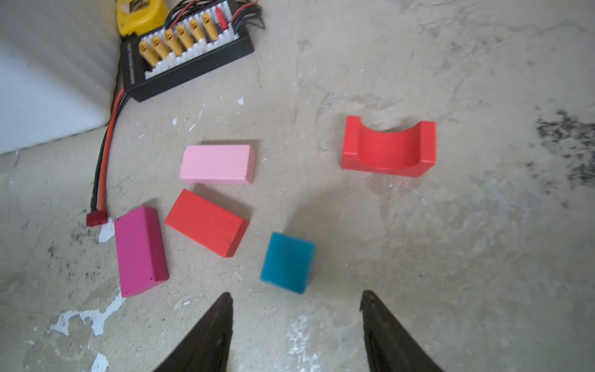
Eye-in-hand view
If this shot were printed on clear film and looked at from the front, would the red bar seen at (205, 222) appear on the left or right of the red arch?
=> left
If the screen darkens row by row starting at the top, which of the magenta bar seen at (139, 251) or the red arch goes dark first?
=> the red arch
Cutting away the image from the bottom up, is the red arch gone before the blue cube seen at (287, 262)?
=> no
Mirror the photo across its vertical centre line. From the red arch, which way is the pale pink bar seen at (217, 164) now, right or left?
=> right
